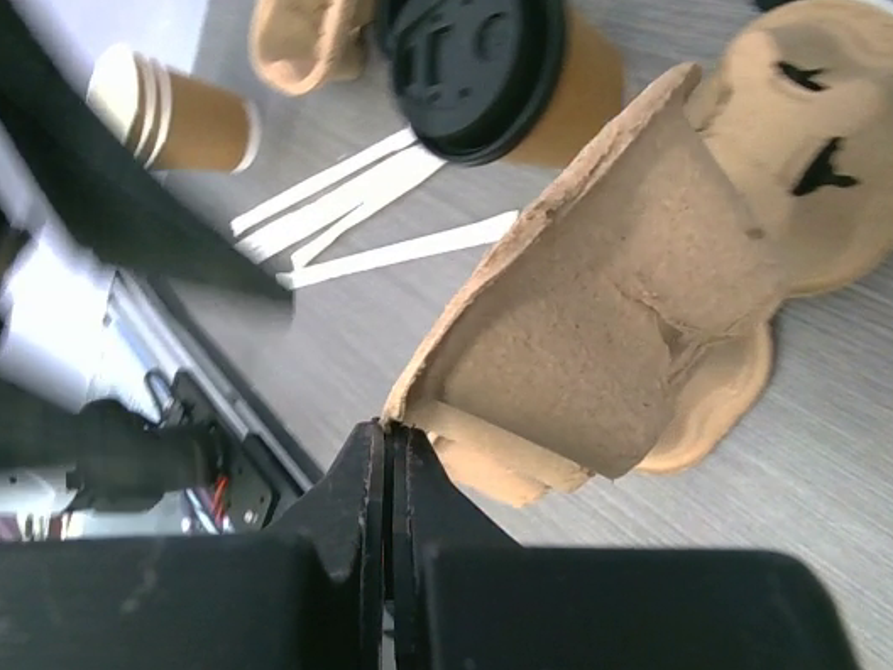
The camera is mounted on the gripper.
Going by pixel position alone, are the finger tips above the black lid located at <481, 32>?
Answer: no
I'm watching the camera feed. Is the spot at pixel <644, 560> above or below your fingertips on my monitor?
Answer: below
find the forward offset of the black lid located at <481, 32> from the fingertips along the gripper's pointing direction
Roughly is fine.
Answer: about 19 centimeters
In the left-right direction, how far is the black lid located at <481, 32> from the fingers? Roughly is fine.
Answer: right 3 centimeters
